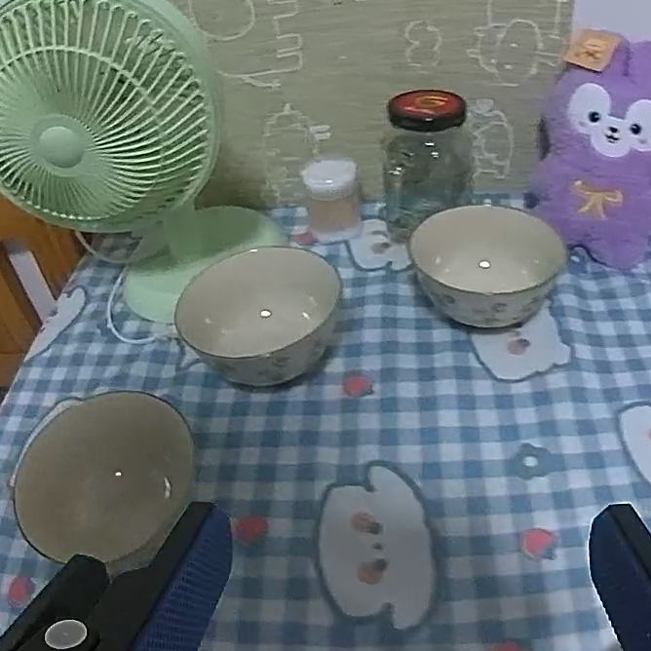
### Please work out how wide the wide beige bowl at <486, 266> is. Answer in centimeters.
Approximately 11.8 centimetres

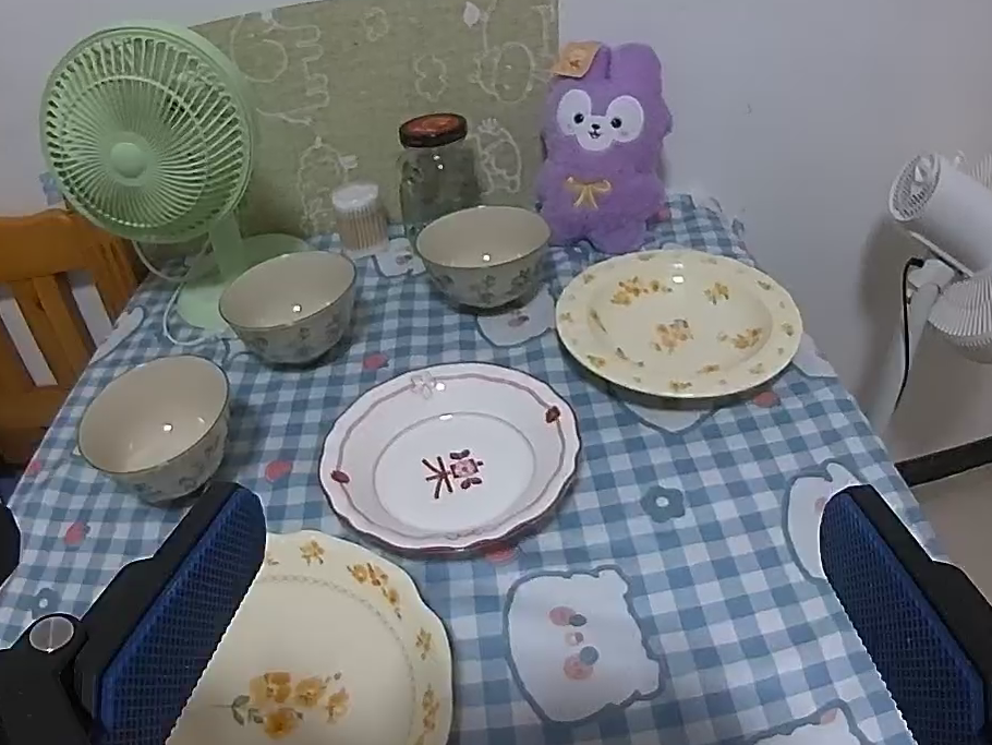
### Please work out how wide the purple plush toy is. Answer in centimeters.
Approximately 12.0 centimetres

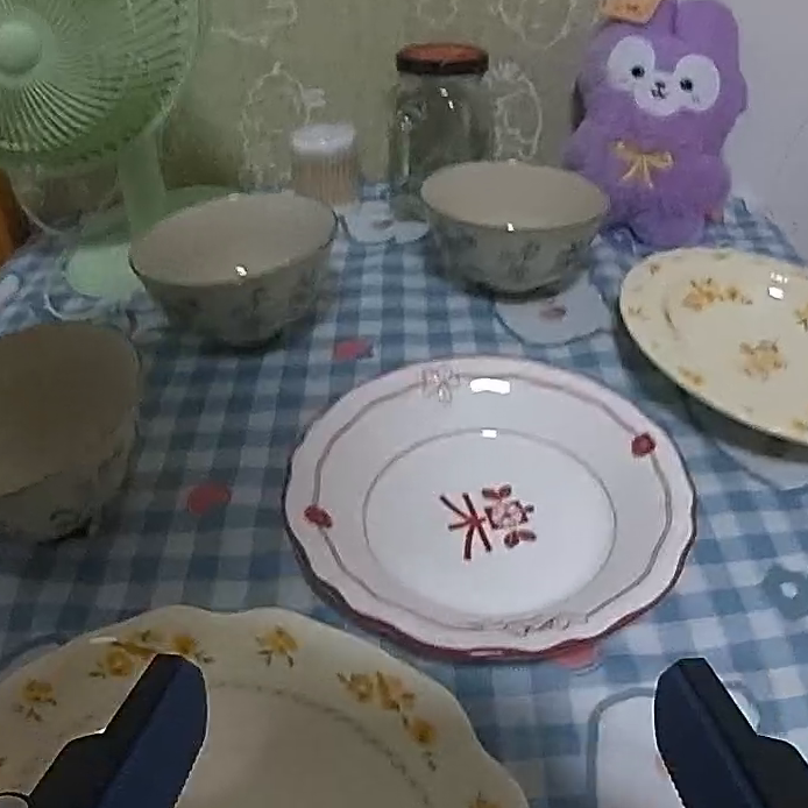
### Please work out how wide the red-trimmed plate at <482, 507> is. Answer in centimeters.
Approximately 17.2 centimetres

